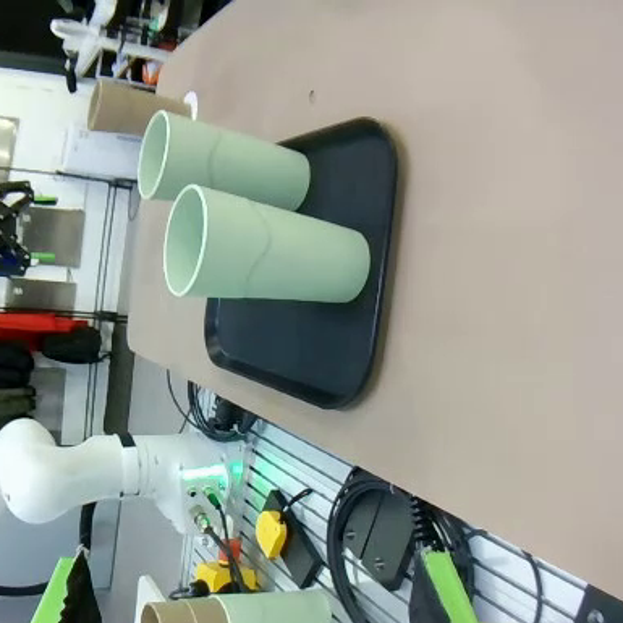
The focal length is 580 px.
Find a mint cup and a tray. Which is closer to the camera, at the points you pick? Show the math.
Mint cup: pixel (230, 246), depth ≈ 41.4 cm
Tray: pixel (309, 351), depth ≈ 56.6 cm
Depths: 41.4 < 56.6
Answer: mint cup
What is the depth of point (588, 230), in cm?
29.7
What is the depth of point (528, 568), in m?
0.486
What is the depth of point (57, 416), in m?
4.385
